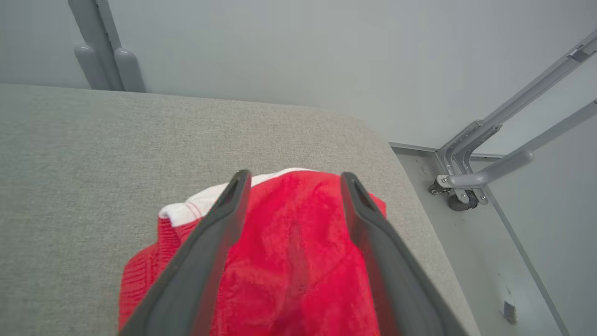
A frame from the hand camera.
How far away from the viewer does the spot at <394, 195> sit?
1. 427 mm
2. 262 mm
3. 161 mm
4. 696 mm
-> 2
Not the pixel distance, the real one: how far is the spot at <98, 142> from the spot at <468, 110>?
1. 908 mm
2. 3540 mm
3. 1793 mm
4. 460 mm
-> 1
So how far away from us is the spot at <215, 156> in this picture?
1. 217 mm
2. 626 mm
3. 368 mm
-> 1
What's the spatial distance between the spot at <481, 59> and the spot at <234, 119>?
1. 666 mm
2. 325 mm
3. 1365 mm
-> 1
What is the distance between the camera and the spot at <98, 142>?
1. 192 mm
2. 110 mm
3. 585 mm
4. 335 mm
-> 1
Assess if the spot at <234, 119> is at a larger distance from the camera than the spot at <481, 59>.
1. No
2. Yes
-> 1
Identify the one closer to the camera: the spot at <460, 36> or the spot at <468, 110>.
1. the spot at <460, 36>
2. the spot at <468, 110>
-> 1
